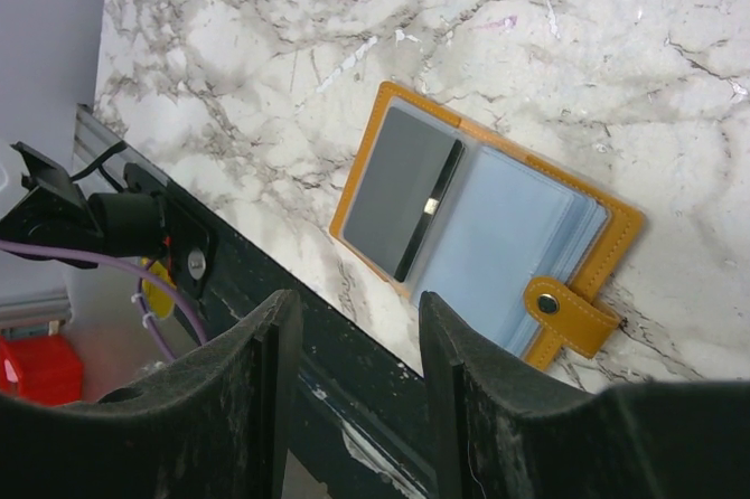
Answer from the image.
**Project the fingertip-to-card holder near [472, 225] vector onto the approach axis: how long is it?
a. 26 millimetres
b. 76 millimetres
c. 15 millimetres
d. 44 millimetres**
b

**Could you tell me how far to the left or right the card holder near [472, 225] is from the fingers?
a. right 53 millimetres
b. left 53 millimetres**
a

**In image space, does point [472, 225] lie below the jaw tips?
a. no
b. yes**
a

